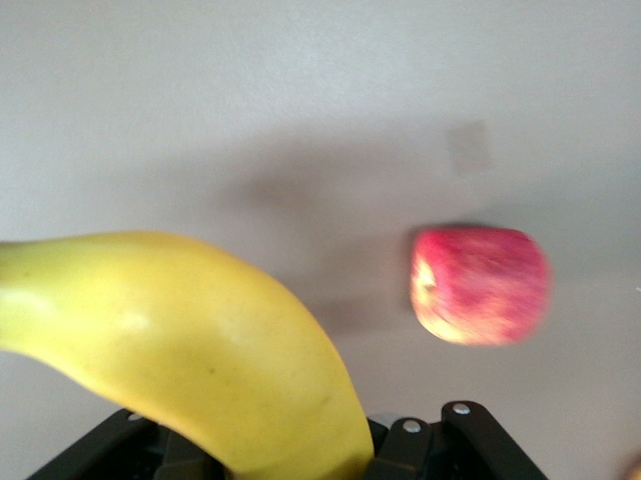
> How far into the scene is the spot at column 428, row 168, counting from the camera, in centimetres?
around 22.9 cm
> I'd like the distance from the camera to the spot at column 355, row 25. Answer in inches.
around 8.0 in
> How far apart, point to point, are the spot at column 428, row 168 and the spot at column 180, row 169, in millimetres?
around 144 mm
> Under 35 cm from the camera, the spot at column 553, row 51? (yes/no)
yes
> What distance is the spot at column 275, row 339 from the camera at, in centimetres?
around 8.1 cm
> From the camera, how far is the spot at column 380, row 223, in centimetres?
around 23.8 cm
